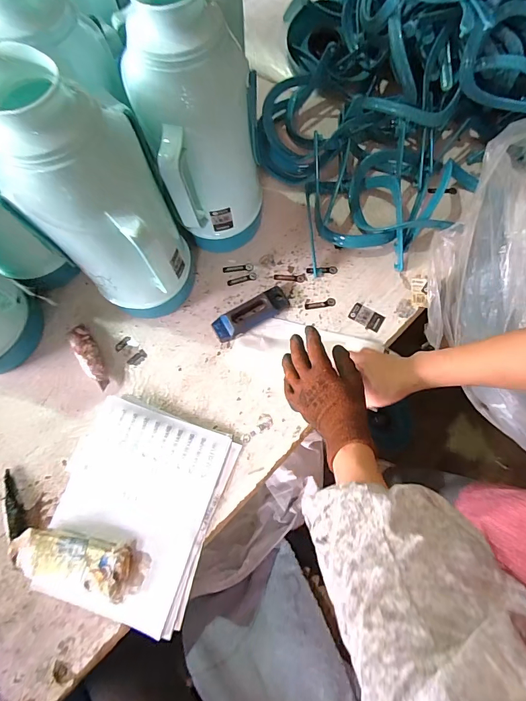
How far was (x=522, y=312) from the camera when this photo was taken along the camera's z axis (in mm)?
539

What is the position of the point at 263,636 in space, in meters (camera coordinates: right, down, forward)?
(0.000, 0.460, 0.666)

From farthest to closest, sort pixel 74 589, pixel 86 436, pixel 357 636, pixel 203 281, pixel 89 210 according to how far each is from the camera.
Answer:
pixel 203 281 → pixel 86 436 → pixel 74 589 → pixel 89 210 → pixel 357 636

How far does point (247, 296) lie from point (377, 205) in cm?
30.7

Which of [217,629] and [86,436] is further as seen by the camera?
[217,629]

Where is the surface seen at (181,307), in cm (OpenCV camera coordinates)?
(-14.3, -7.9, 65.6)

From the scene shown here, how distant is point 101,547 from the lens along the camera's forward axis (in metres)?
0.53

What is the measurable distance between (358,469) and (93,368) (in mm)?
446

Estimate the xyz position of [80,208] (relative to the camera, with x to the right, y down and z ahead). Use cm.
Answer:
(-19.4, -15.2, 38.8)

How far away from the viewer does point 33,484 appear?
0.59 m

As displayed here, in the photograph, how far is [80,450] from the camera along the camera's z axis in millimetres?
604

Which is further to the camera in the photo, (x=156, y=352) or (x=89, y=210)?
(x=156, y=352)

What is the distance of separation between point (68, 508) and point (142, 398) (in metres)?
0.18

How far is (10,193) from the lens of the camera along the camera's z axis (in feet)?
1.18

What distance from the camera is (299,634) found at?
0.66 m

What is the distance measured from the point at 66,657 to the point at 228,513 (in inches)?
10.14

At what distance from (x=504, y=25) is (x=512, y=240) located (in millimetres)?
427

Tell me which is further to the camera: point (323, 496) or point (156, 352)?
point (156, 352)

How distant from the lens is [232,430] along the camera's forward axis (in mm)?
594

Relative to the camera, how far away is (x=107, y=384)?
619 millimetres

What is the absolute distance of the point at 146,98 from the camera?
1.295ft

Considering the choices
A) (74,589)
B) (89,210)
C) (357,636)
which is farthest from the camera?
(74,589)

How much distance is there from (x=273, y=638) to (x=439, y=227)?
734 millimetres
